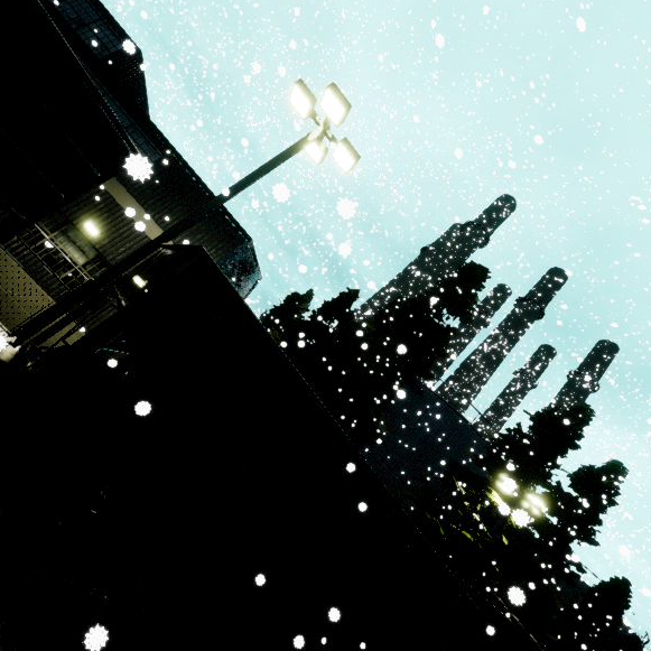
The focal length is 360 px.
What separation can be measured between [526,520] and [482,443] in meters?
22.6

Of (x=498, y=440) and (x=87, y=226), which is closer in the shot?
(x=87, y=226)

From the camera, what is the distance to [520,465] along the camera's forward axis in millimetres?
18358

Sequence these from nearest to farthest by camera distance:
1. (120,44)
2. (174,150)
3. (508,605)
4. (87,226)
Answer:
1. (87,226)
2. (174,150)
3. (120,44)
4. (508,605)

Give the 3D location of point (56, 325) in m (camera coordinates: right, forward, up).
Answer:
(-4.49, 6.10, -0.02)

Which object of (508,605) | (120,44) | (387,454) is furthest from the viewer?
(387,454)

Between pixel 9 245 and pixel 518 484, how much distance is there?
21.2 meters

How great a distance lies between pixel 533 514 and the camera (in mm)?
16070

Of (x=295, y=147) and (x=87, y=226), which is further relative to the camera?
(x=87, y=226)

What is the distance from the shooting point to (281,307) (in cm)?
2904

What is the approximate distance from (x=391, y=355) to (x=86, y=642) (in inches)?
728

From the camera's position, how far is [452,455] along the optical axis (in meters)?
23.1

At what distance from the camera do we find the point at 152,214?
495 inches

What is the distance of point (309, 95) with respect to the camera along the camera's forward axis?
9362mm

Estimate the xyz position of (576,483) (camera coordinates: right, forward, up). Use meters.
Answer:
(14.91, 20.61, -9.40)

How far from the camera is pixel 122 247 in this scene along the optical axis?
40.0ft

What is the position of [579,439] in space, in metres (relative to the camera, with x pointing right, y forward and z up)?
(13.40, 18.35, -6.04)

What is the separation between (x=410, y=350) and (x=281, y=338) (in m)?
9.02

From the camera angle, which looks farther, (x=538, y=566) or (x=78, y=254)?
(x=538, y=566)

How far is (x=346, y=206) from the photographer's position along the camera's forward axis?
297cm

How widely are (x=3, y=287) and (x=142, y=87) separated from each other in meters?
12.3

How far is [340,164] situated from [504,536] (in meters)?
18.2

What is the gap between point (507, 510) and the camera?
17.4 ft
